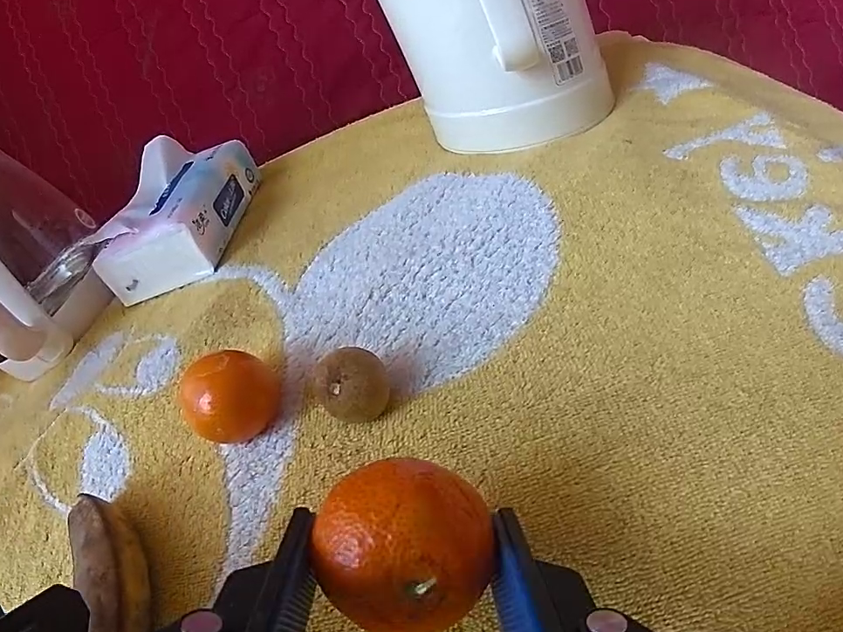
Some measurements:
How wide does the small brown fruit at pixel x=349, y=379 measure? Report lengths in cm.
Around 2.6 centimeters across.
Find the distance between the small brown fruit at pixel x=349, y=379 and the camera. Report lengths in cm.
That's 17.9 centimeters.
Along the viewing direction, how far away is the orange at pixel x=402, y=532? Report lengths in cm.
Looks like 9.9 centimeters.
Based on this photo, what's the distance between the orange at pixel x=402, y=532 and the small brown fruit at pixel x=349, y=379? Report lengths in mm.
I'd say 87 millimeters.
